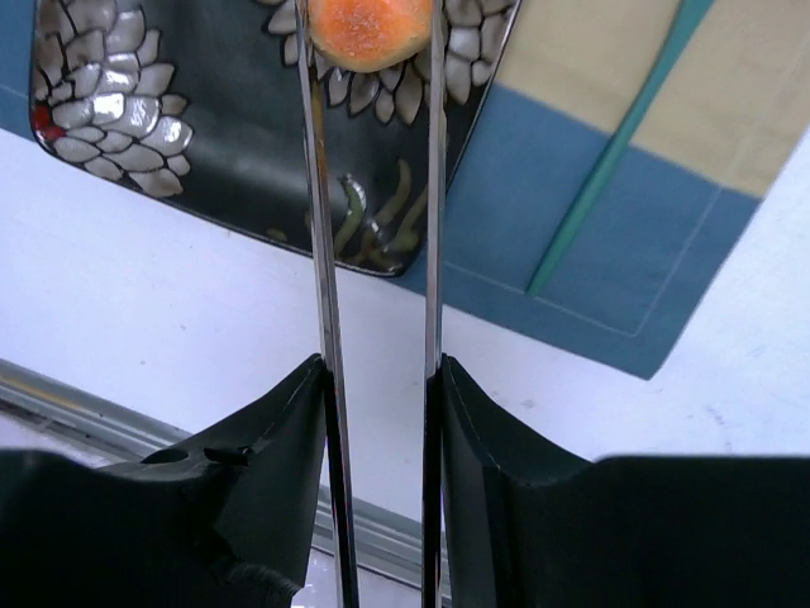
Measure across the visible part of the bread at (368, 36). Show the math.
True size ~ 4.2 cm
Opposite edges: (311, 36), (429, 36)
Size in pixels = 429 - 311 = 118 px
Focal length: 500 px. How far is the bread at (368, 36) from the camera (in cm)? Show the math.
Distance from the camera = focal length * true size / size in pixels = 500 * 4.2 / 118 = 17.8 cm
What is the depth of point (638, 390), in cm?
27.4
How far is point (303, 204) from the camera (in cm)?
24.0
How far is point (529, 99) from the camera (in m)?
0.23
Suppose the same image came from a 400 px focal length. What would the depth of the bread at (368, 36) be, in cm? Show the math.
Distance from the camera = focal length * true size / size in pixels = 400 * 4.2 / 118 = 14.2 cm
